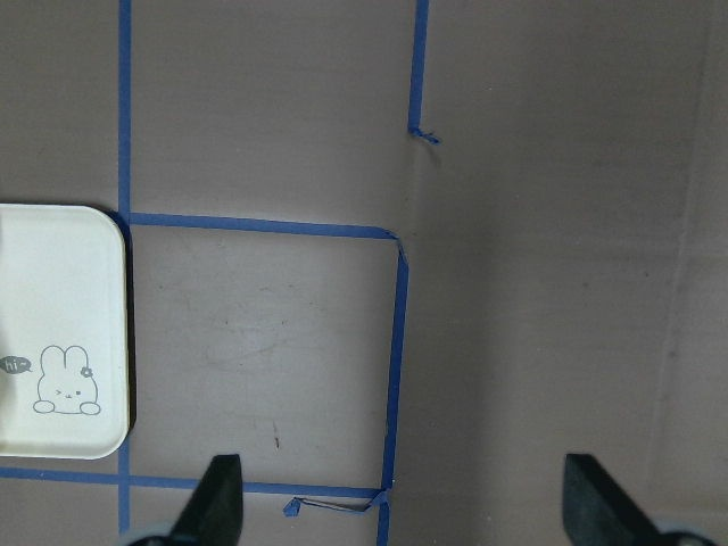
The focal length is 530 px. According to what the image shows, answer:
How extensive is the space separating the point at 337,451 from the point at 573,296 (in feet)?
0.827

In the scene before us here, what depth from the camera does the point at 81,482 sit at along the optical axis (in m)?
0.480

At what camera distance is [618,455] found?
18.97 inches

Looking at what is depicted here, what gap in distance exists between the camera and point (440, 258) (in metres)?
0.453

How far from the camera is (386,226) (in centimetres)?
44.9

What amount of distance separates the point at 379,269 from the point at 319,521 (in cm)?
24.3

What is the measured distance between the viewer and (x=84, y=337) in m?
0.460

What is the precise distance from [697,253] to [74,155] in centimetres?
53.7

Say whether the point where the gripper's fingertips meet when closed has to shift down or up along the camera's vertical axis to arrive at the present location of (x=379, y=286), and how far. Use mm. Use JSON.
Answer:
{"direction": "up", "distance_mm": 46}

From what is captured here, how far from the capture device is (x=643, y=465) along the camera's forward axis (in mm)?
484

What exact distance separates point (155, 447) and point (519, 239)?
37.4 cm

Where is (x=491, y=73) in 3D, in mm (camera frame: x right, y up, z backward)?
(101, 163, -431)

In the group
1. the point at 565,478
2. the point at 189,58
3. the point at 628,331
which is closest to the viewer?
the point at 565,478

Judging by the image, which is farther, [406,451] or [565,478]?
[406,451]

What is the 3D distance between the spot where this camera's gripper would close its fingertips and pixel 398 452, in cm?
33.5

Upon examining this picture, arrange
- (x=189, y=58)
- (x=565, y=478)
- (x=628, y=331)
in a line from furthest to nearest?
(x=628, y=331)
(x=189, y=58)
(x=565, y=478)

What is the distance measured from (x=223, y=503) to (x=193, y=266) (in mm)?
352

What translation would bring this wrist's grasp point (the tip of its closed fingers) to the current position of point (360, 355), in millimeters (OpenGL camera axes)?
(-20, -15, -305)

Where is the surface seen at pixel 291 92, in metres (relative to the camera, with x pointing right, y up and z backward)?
(-0.063, 0.147, -0.432)

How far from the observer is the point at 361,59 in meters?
0.429

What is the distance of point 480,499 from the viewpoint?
0.486 m

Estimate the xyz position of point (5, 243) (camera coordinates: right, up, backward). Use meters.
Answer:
(-0.310, 0.024, -0.446)

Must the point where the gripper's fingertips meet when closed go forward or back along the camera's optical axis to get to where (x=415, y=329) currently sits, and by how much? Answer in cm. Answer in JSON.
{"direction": "forward", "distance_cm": 30.2}

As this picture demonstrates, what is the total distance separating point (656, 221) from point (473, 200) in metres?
0.159

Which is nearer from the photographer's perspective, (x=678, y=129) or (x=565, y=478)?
(x=565, y=478)

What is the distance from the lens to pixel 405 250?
45.2cm
